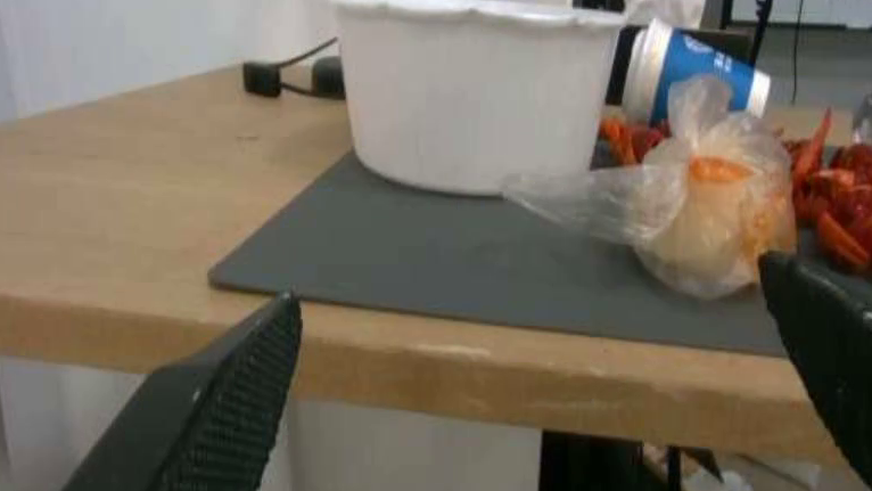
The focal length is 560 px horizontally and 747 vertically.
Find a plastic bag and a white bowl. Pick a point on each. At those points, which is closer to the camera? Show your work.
Plastic bag: pixel (706, 204), depth: about 25.7 cm
White bowl: pixel (470, 92), depth: about 34.6 cm
Depths: 25.7 < 34.6
Closer: plastic bag
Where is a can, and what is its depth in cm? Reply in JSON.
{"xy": [664, 58], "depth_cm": 51.7}
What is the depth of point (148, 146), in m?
0.46
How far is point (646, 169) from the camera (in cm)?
26.5
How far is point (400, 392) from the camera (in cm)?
23.2
